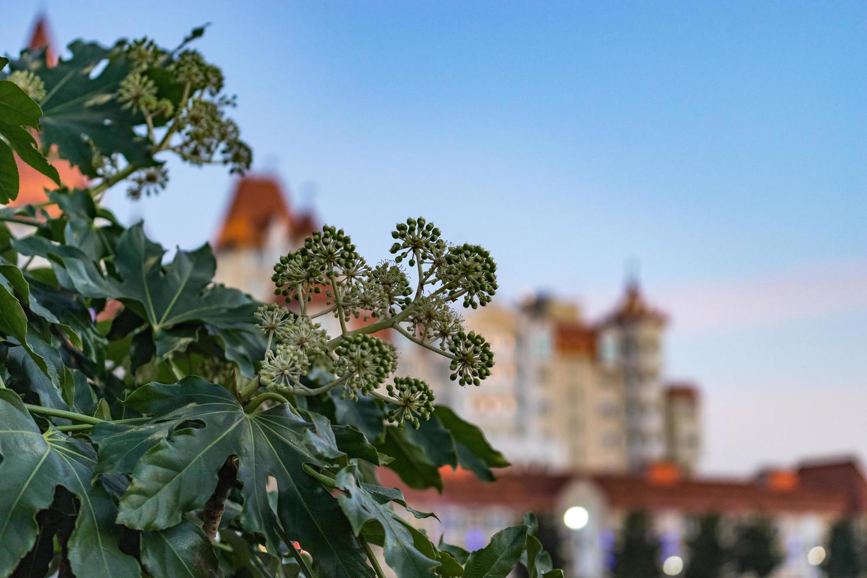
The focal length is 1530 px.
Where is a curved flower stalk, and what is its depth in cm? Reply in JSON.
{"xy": [381, 306], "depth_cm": 135.0}
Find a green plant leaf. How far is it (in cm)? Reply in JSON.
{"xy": [161, 293], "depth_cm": 154.3}
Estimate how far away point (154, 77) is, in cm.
163.3
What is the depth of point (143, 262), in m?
1.55
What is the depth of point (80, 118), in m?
1.63
